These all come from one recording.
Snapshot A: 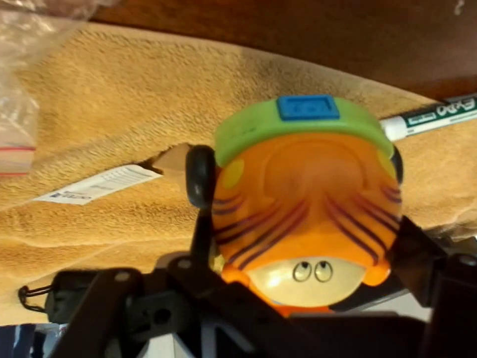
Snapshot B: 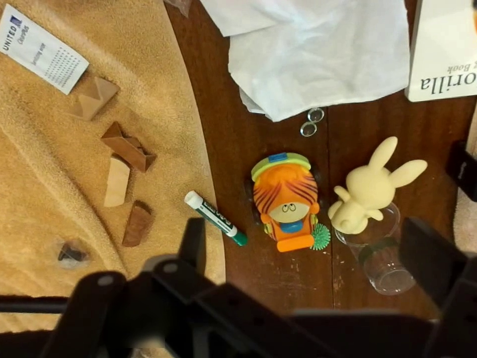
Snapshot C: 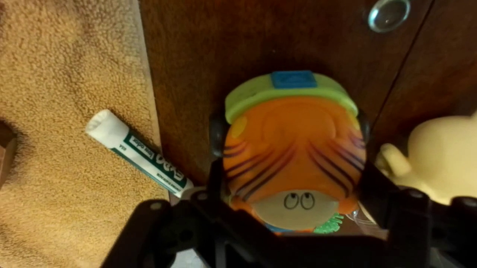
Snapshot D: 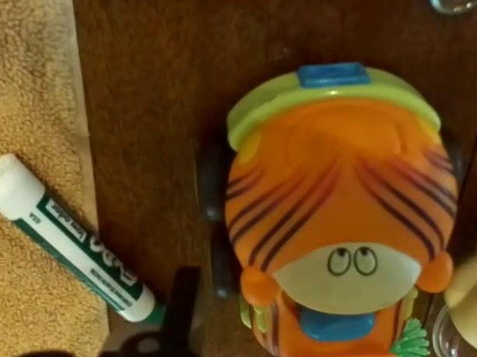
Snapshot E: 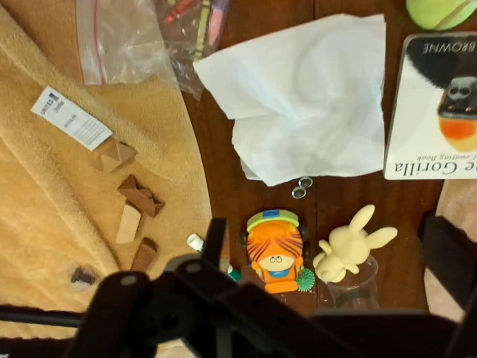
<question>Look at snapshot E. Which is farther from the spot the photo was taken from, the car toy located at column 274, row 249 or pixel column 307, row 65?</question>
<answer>The car toy located at column 274, row 249.</answer>
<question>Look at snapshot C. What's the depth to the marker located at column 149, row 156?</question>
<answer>Around 18.6 cm.</answer>
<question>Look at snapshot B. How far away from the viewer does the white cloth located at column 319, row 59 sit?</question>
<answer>Around 38.0 cm.</answer>
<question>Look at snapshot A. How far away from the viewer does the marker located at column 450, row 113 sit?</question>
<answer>Around 29.3 cm.</answer>
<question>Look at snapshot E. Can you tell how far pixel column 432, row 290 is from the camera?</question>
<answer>Around 60.1 cm.</answer>
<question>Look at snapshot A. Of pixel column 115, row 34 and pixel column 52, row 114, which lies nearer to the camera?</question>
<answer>Pixel column 115, row 34.</answer>
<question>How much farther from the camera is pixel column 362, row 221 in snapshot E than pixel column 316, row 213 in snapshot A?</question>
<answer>36.2 cm.</answer>
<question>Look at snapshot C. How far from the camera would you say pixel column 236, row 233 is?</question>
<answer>Around 8.8 cm.</answer>
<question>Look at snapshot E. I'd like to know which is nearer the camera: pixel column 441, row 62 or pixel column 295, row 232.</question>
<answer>Pixel column 441, row 62.</answer>
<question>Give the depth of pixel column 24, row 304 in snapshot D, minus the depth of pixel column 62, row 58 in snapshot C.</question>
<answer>11.6 cm.</answer>
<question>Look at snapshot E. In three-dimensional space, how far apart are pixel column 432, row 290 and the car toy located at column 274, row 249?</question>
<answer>Around 31.8 cm.</answer>
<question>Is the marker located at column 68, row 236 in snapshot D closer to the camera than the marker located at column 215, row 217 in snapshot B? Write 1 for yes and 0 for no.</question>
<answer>1</answer>
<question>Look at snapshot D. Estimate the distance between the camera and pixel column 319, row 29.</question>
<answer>Around 19.4 cm.</answer>
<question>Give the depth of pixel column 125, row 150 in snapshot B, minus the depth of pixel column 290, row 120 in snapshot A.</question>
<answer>26.2 cm.</answer>
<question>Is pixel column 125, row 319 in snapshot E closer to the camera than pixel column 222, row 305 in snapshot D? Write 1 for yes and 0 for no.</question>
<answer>1</answer>
